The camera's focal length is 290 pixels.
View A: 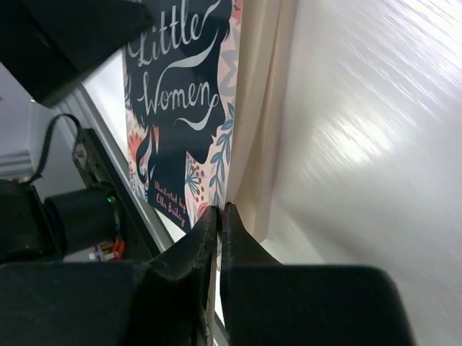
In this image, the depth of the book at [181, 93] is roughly 15.2cm.
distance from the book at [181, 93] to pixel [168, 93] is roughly 1.2cm
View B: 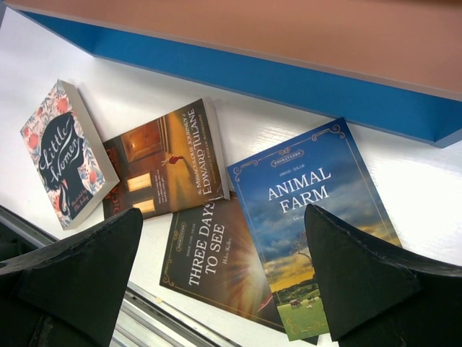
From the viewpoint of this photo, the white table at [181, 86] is 40.3cm away.
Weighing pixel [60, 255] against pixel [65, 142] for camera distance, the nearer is pixel [60, 255].
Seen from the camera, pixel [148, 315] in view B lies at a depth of 39.2cm.
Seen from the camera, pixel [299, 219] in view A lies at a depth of 15.3cm.
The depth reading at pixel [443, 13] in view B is 18.1cm.
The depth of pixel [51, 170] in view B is 44.0cm.
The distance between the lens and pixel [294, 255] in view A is 16.1cm.
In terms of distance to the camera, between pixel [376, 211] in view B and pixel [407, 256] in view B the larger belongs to pixel [376, 211] in view B.
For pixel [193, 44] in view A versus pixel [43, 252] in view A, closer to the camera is pixel [193, 44] in view A.
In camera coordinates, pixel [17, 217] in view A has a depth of 23.6cm.
